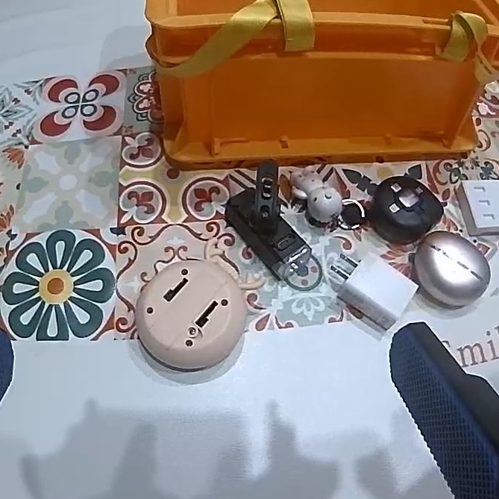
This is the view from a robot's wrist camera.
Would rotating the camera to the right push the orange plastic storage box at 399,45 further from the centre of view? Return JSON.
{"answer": "no"}

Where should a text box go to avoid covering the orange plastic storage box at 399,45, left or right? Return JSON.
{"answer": "left"}

